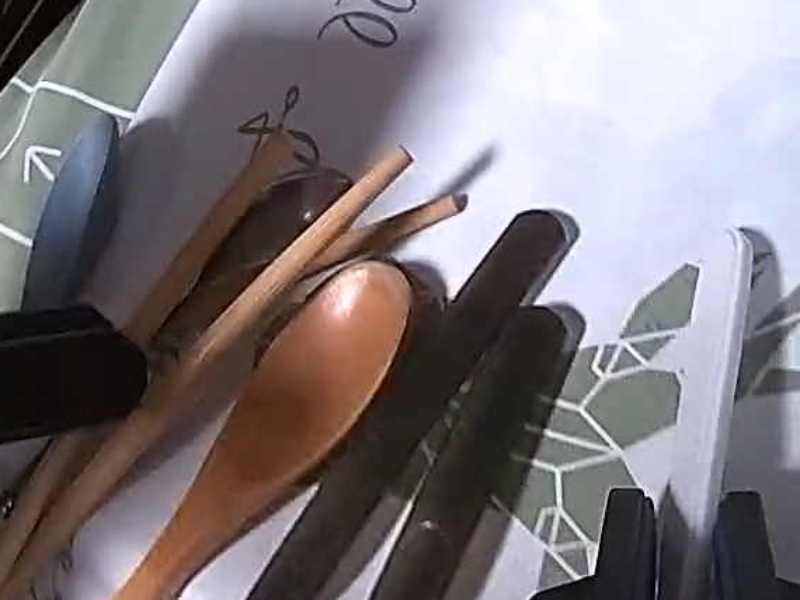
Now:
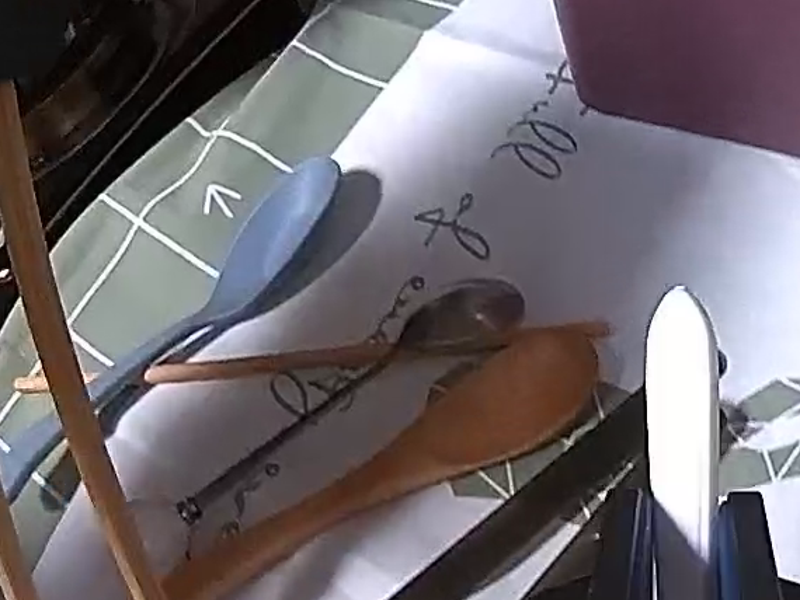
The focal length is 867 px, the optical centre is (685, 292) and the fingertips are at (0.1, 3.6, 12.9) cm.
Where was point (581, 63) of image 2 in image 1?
out of view
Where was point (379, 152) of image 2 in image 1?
[199, 62]
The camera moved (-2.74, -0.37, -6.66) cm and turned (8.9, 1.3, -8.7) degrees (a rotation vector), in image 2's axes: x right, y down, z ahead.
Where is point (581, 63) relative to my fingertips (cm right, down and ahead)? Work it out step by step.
Same point in image 1: out of view, so can't triangulate
Depth: about 26.9 cm
Right of the camera: about -3.3 cm
Down from the camera: about -7.3 cm
From the fingertips = (right, down, depth) - fingertips = (-3.3, -7.3, 26.9) - (0.1, 3.6, 12.9) = (-3.4, -10.9, 14.0) cm
Would closing now pinch that exact spot? no
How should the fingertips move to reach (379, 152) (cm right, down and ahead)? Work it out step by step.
Same point in image 1: (199, 62)
Lens distortion: too large to triangulate
Depth: about 28.6 cm
Right of the camera: about -10.7 cm
Down from the camera: about -4.9 cm
From the fingertips = (right, down, depth) - fingertips = (-10.7, -4.9, 28.6) - (0.1, 3.6, 12.9) = (-10.8, -8.5, 15.7) cm
Would closing now pinch that exact spot? no
